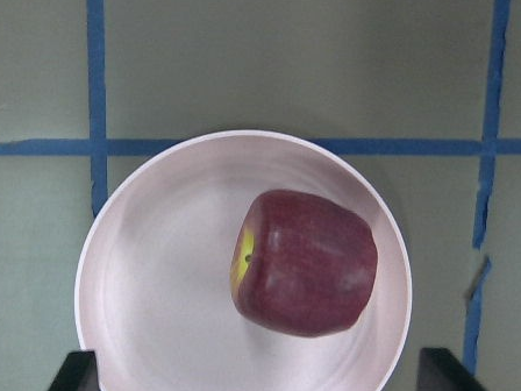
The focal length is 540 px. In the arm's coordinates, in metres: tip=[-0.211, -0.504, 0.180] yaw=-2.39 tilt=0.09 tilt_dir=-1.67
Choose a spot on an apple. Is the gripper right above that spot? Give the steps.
Apple: pixel (302, 275)
Going straight down, the gripper lands at: (224, 253)
Offset right in the picture: about 0.033 m
Offset up in the picture: about 0.003 m
Picture right, in the arm's axes = (cos(yaw), sin(yaw)) = (cos(-2.39), sin(-2.39)) = (-0.731, -0.683)
Picture up, in the arm's axes = (-sin(yaw), cos(yaw)) = (0.683, -0.731)
Move = offset right * picture right + offset up * picture up = 0.033 * (-0.731, -0.683) + 0.003 * (0.683, -0.731) = (-0.022, -0.025) m
Goal = tip + move = (-0.211, -0.504) + (-0.022, -0.025) = (-0.233, -0.529) m
Distance to move = sqrt((-0.022)^2 + (-0.025)^2) = 0.033 m
Lined up (within 0.02 m)? 0.033 >= 0.02, so no
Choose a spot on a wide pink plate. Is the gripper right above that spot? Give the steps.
Wide pink plate: pixel (222, 389)
Going straight down, the gripper lands at: (224, 253)
Offset right in the picture: about -0.003 m
Offset up in the picture: about -0.088 m
Picture right, in the arm's axes = (cos(yaw), sin(yaw)) = (cos(-2.39), sin(-2.39)) = (-0.731, -0.683)
Picture up, in the arm's axes = (-sin(yaw), cos(yaw)) = (0.683, -0.731)
Move = offset right * picture right + offset up * picture up = -0.003 * (-0.731, -0.683) + (-0.088) * (0.683, -0.731) = (-0.058, 0.066) m
Goal = tip + move = (-0.211, -0.504) + (-0.058, 0.066) = (-0.269, -0.438) m
Distance to move = sqrt((-0.058)^2 + 0.066^2) = 0.088 m
Lined up (within 0.02 m)? 0.088 >= 0.02, so no
